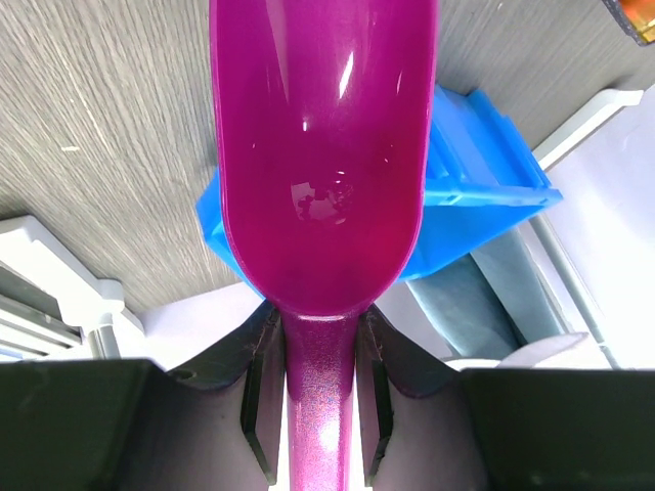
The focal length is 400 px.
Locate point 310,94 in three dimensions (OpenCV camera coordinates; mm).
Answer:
(-5, -43, 115)

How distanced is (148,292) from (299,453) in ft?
1.337

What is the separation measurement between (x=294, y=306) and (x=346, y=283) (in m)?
0.017

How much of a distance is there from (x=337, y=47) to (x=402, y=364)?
8.4cm

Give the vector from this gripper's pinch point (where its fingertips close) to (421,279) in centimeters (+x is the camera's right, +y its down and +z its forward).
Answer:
(10.0, 1.9, 27.6)

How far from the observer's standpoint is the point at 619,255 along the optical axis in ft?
1.872

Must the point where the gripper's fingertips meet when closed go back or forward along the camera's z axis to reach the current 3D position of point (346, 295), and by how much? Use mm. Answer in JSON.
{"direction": "back", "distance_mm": 31}

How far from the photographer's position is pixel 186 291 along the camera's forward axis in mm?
534

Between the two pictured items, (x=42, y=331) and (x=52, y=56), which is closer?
(x=52, y=56)

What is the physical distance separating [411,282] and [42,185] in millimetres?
339

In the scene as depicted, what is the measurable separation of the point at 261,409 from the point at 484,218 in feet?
1.094

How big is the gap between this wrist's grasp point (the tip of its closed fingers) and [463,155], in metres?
0.158

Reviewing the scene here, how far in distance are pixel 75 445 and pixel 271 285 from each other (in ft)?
0.294

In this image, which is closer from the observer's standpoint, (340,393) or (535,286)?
(340,393)

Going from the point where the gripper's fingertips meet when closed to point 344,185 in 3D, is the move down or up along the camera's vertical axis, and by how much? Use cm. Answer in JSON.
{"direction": "up", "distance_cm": 3.6}

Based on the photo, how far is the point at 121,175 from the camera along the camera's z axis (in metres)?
0.271

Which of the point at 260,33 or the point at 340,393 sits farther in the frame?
the point at 340,393

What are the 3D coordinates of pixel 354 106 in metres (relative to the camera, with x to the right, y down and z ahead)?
(0.007, -0.040, 0.116)

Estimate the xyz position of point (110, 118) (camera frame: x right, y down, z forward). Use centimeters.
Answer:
(-12.3, -7.1, 22.3)

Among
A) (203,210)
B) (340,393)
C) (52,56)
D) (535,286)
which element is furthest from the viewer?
(535,286)

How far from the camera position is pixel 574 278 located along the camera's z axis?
521mm

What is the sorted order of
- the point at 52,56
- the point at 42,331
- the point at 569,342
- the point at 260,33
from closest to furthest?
the point at 260,33 → the point at 52,56 → the point at 569,342 → the point at 42,331

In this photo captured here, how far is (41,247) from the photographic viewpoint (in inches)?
10.80

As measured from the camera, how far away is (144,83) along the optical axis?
0.691ft

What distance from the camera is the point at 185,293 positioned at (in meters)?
0.541

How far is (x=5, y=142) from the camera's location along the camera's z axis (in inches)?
8.35

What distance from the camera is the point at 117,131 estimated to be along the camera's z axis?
234 mm
